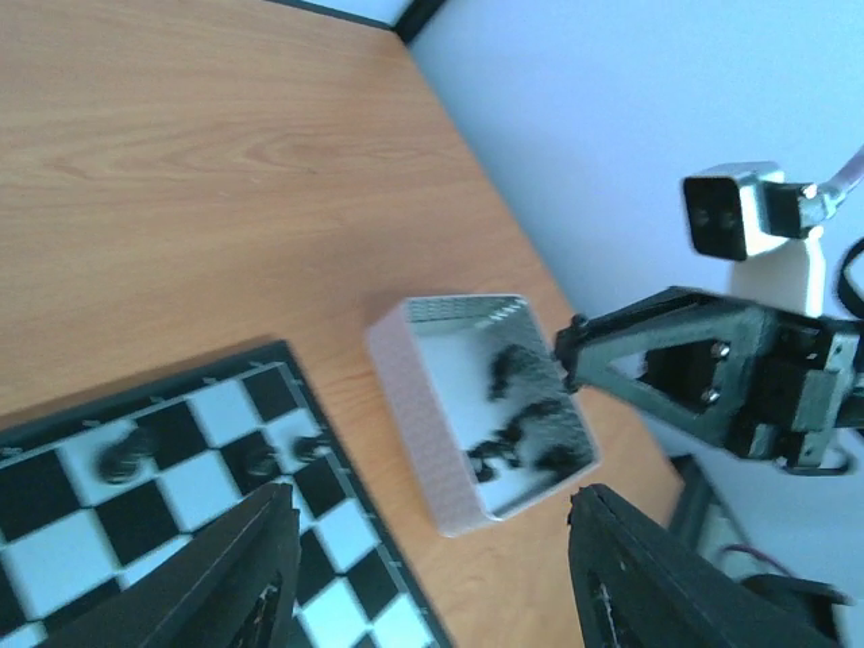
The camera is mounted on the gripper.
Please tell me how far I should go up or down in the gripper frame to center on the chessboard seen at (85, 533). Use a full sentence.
In the end effector frame, the vertical misalignment between the approach axis and the chessboard seen at (85, 533) is 107 mm down.

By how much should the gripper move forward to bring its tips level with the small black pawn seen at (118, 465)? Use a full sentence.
The fingertips would draw even with the small black pawn seen at (118, 465) after a forward move of 120 mm.

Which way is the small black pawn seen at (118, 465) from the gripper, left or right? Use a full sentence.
To bring the tool in line with the small black pawn seen at (118, 465), nudge it left.

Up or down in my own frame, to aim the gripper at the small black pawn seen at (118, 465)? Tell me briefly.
Move down.

